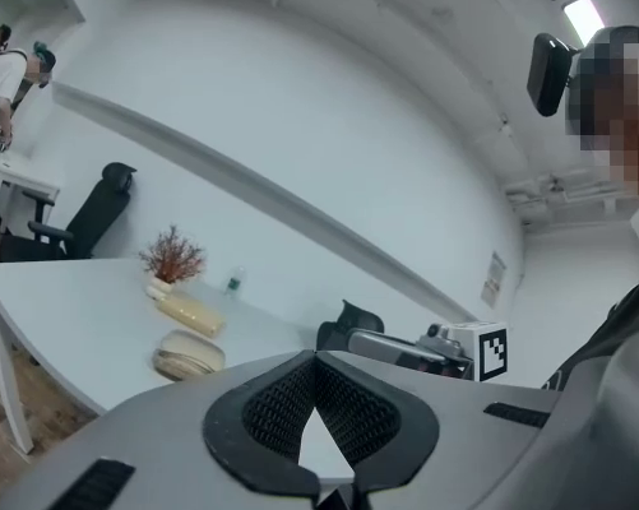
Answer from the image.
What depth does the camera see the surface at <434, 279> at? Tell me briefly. Maybe 4.6 ft.
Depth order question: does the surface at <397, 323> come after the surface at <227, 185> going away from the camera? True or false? true
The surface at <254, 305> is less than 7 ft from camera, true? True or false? true
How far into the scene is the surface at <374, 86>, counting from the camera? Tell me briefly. Looks like 4.0 ft.
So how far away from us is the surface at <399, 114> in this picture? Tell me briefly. Roughly 4.2 ft.
